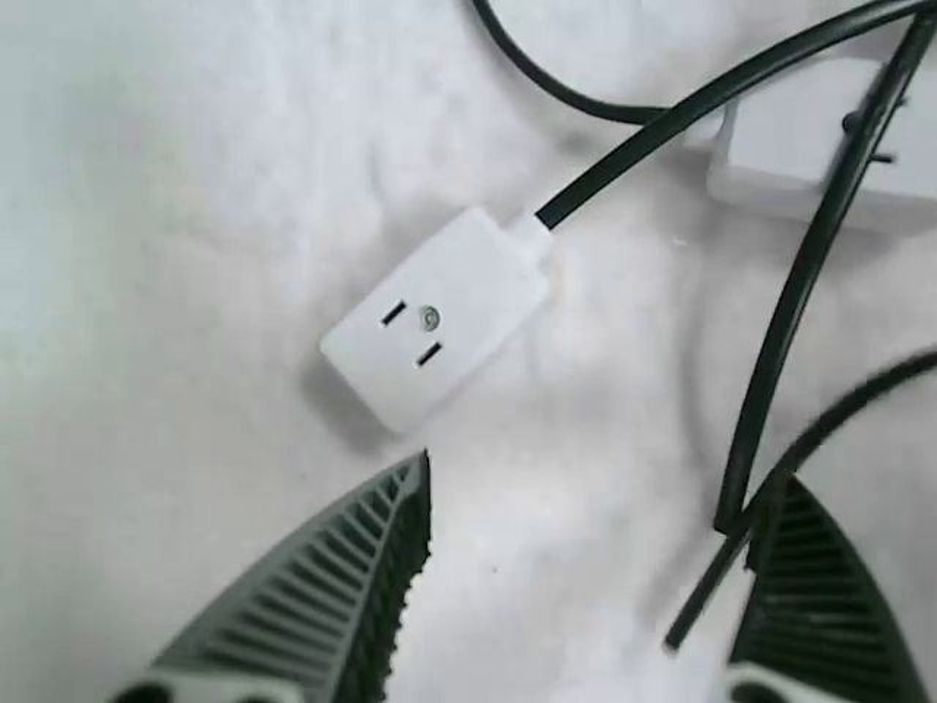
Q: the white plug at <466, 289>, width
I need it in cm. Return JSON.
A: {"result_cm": 2.4}
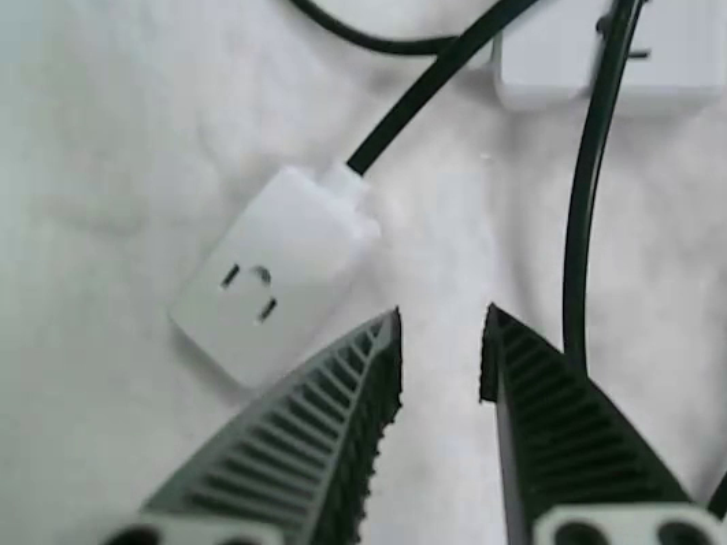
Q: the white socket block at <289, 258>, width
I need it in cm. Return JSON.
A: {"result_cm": 2.7}
